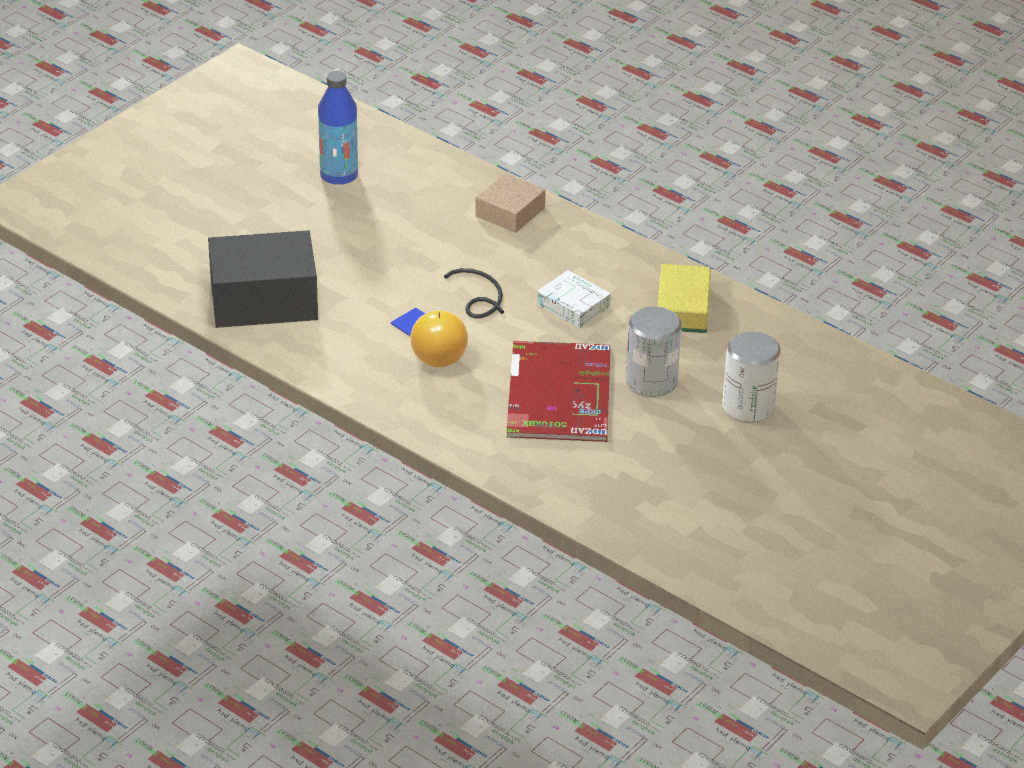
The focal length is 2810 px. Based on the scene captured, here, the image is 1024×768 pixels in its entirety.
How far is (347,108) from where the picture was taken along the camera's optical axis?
427.5 cm

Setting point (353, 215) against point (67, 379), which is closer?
point (353, 215)

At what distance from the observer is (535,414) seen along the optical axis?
3914 millimetres

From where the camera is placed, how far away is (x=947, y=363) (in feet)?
17.139

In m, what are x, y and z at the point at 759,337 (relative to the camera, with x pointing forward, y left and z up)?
(3.895, -0.343, 0.064)

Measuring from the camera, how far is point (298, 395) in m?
3.970

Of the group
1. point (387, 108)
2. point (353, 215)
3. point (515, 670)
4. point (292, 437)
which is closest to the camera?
point (353, 215)

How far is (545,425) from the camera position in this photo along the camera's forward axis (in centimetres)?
389.5

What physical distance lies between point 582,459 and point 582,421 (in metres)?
0.070

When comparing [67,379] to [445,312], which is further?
[67,379]

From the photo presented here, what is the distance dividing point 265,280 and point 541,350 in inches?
16.04

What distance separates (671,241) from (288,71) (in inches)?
45.55

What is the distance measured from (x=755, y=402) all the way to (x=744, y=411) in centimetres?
2.2

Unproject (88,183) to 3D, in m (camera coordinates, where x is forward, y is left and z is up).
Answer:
(4.342, 0.654, 0.309)

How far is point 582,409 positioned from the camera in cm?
392.4

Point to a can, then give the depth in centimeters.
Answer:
[653, 351], 390.7 centimeters

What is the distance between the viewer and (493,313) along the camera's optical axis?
4.106 metres

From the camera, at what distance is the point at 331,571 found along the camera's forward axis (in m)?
4.758
